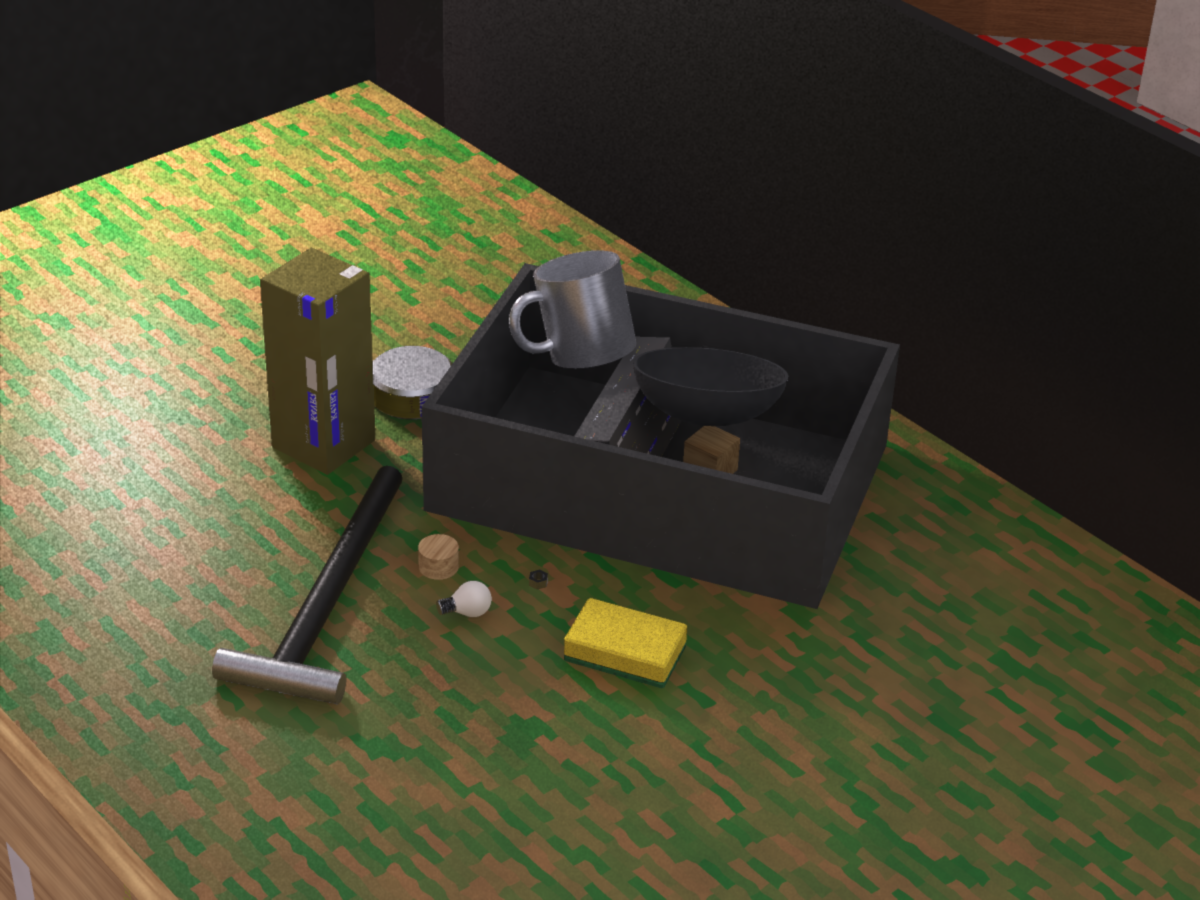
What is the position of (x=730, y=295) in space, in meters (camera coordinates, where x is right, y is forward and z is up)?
(0.151, 2.600, 0.178)

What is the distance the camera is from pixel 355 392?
2.124 m

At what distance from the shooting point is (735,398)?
6.619 ft

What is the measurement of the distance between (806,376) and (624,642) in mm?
389

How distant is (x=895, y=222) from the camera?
234.0cm

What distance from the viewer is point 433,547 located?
202.3cm

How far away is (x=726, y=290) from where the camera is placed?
260.2 centimetres

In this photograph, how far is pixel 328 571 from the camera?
198.8cm

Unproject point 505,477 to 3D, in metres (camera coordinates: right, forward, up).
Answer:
(-0.086, 2.043, -0.025)

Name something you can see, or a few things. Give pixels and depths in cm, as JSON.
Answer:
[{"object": "can", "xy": [407, 379], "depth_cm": 220.8}, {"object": "cylinder", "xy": [438, 556], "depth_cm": 201.3}]

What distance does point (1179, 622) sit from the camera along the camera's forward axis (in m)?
2.007

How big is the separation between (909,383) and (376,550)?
670 millimetres

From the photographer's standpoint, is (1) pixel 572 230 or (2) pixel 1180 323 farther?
(1) pixel 572 230

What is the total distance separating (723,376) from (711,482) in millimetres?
203

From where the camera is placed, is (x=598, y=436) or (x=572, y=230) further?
(x=572, y=230)

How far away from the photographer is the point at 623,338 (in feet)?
7.001

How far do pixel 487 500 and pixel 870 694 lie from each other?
39.9 cm

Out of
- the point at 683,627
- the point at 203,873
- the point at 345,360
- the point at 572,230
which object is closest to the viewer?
the point at 203,873
